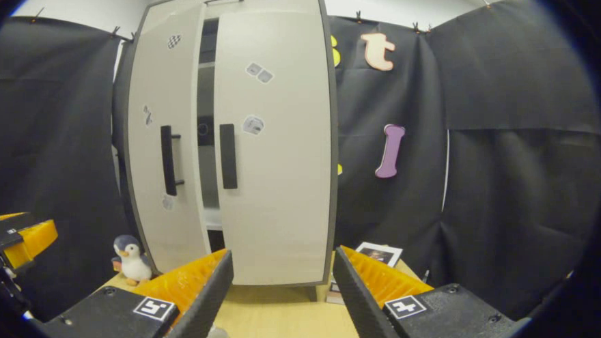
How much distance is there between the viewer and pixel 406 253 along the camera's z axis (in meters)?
1.125

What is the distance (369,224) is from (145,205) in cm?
103.0

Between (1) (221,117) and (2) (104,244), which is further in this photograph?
(2) (104,244)

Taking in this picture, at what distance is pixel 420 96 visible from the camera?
38.49 inches

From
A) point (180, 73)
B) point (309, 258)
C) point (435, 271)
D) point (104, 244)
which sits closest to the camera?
point (180, 73)

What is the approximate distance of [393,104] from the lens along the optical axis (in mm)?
976

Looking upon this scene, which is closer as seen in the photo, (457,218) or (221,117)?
(221,117)

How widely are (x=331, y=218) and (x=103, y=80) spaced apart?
1.337 m

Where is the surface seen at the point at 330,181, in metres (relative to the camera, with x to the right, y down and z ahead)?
(0.066, 0.032, 0.477)

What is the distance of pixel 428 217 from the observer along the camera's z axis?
3.521 feet

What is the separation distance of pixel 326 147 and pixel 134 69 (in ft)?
1.744

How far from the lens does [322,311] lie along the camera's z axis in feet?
1.740

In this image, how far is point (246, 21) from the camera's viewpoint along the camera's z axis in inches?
15.61

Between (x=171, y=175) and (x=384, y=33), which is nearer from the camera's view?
(x=171, y=175)

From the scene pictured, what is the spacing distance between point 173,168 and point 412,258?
1.365 m

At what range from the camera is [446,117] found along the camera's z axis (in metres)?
0.958

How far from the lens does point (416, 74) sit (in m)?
0.961

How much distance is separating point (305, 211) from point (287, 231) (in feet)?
0.221

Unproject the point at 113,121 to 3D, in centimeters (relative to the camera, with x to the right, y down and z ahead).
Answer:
(-106.0, -31.2, 88.6)

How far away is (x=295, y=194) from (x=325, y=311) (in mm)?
442

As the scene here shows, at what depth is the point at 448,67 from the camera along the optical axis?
851 millimetres

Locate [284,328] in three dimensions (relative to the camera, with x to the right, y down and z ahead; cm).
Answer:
(-2.9, 51.1, 46.2)

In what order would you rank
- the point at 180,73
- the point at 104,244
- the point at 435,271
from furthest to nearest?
the point at 435,271 → the point at 104,244 → the point at 180,73
